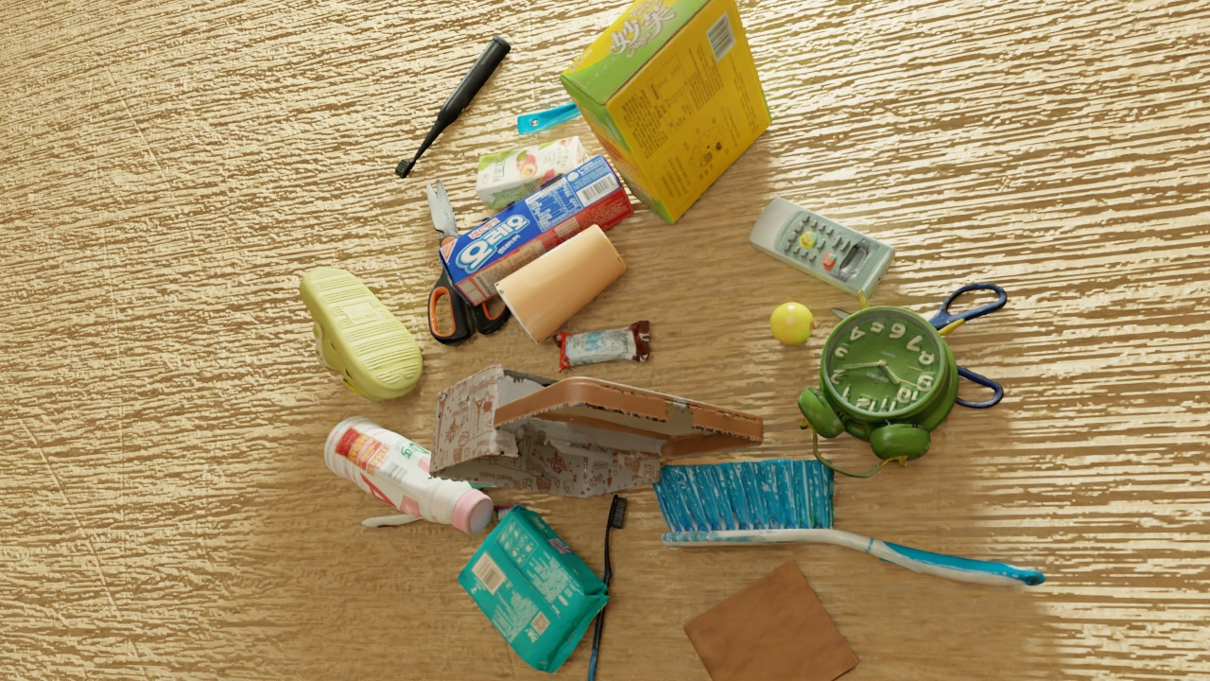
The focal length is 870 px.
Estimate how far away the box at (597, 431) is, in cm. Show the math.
Edge pixels: (437, 397), (762, 441)
True span across the line of sight ≈ 27.2 cm
Span in the image = √((762 - 437)² + (441 - 397)²) = 328 px
Distance from the camera = focal length · true span / span in the image = 870 · 27.2 / 328 = 72.1 cm
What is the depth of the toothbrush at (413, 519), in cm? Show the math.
Edge pixels: (362, 524), (508, 512)
True span across the line of sight ≈ 14.9 cm
Span in the image = √((508 - 362)² + (524 - 512)²) = 146 px
Distance from the camera = focal length · true span / span in the image = 870 · 14.9 / 146 = 88.8 cm
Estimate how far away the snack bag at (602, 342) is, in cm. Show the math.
Edge pixels: (559, 352), (650, 339)
True span across the line of sight ≈ 9.3 cm
Span in the image = √((650 - 559)² + (352 - 339)²) = 92 px
Distance from the camera = focal length · true span / span in the image = 870 · 9.3 / 92 = 87.9 cm
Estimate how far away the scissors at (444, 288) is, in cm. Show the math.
Edge pixels: (426, 186), (500, 329)
True span across the line of sight ≈ 18.4 cm
Span in the image = √((500 - 426)² + (329 - 186)²) = 161 px
Distance from the camera = focal length · true span / span in the image = 870 · 18.4 / 161 = 99.4 cm
